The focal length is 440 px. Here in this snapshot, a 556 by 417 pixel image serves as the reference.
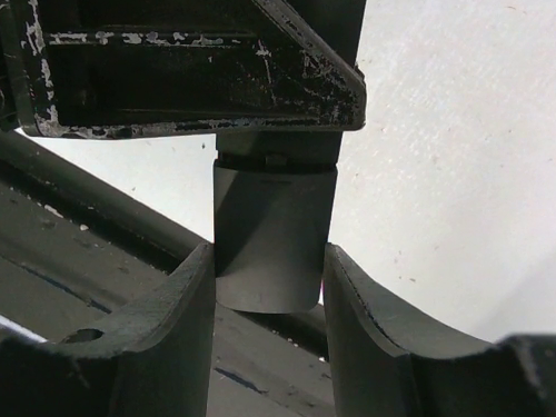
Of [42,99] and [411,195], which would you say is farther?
[411,195]

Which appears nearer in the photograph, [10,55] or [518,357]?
[518,357]

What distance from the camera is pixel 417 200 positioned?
0.963 ft

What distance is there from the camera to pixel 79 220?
318 mm

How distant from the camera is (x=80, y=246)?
0.323 meters

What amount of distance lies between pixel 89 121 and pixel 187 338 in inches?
1.84

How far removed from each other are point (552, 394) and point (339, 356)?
77mm

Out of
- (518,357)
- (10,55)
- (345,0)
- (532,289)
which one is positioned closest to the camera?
(518,357)

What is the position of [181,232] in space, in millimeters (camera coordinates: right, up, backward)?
(-71, -18, -319)

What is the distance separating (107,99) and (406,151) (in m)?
0.239

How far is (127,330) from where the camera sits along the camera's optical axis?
76 mm

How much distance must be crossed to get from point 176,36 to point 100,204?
0.277 meters

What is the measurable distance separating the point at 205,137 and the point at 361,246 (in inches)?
5.24

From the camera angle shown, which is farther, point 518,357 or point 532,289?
point 532,289

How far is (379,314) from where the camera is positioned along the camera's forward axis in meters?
0.086

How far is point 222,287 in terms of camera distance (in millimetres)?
148

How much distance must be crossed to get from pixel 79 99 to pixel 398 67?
0.750ft

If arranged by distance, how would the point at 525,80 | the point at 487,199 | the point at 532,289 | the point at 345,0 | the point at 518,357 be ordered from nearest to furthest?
1. the point at 518,357
2. the point at 345,0
3. the point at 525,80
4. the point at 487,199
5. the point at 532,289

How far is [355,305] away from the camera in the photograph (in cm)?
9.1

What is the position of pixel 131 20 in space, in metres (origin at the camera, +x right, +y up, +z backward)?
(-0.023, 0.030, -0.068)

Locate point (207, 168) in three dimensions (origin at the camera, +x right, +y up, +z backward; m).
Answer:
(-0.048, 0.027, -0.293)

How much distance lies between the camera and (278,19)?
2.71 inches

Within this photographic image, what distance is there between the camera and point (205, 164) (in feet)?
0.957
